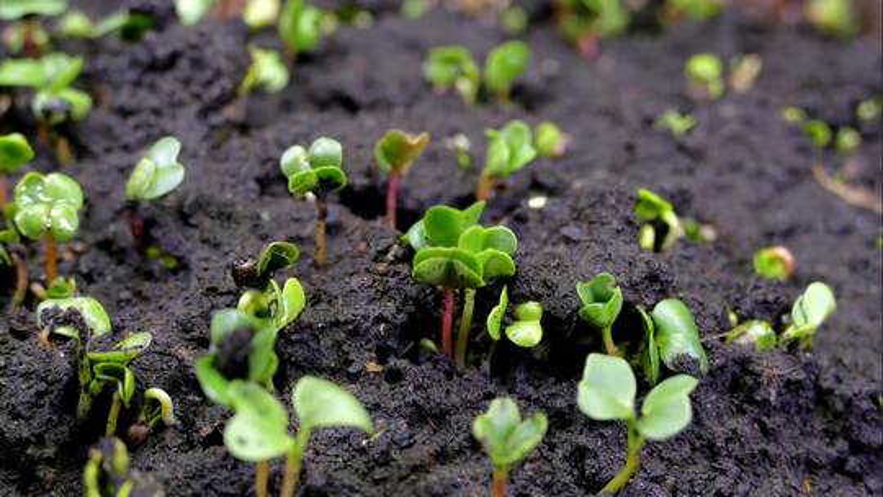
### I'd like the real length of the tiny new shoot near (316, 180), please. Roughly is fine.
3cm.

### What distance is the thin stalk near (465, 327) from the camera at?
a. 16cm
b. 7cm
c. 3cm
d. 35cm
d. 35cm

### What is the true 3D distance from the red stem near (447, 322) to the green sprout near (460, 262)?
a. 3cm
b. 4cm
a. 3cm

### wondering how long the green sprout near (460, 262) is
Roughly is fine.
3cm.

